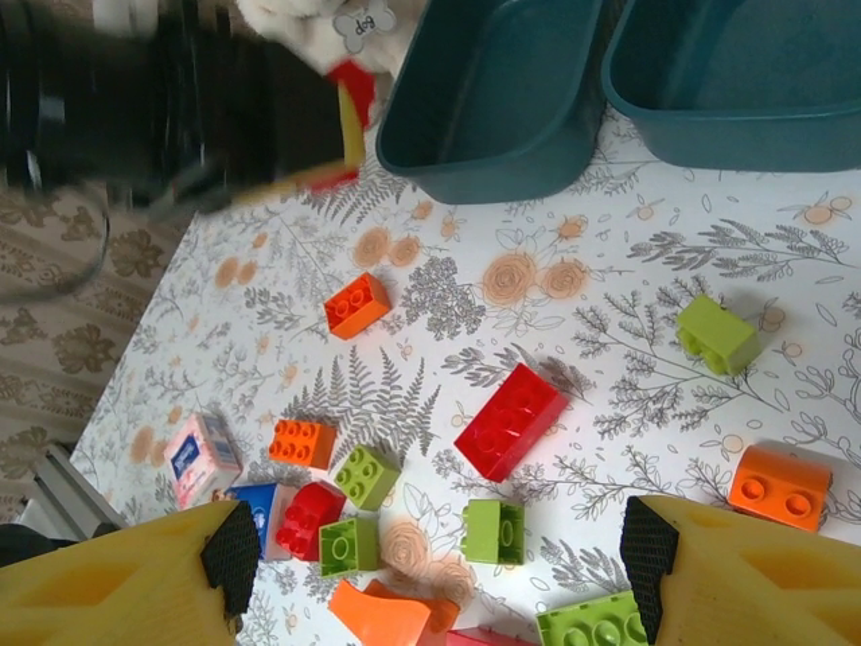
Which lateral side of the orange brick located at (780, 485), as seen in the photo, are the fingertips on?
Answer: left
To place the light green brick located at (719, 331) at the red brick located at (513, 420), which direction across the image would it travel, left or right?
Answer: left
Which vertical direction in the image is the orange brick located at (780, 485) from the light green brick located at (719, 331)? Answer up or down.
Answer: down
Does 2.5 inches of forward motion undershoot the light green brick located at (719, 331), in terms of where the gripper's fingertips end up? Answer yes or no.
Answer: yes
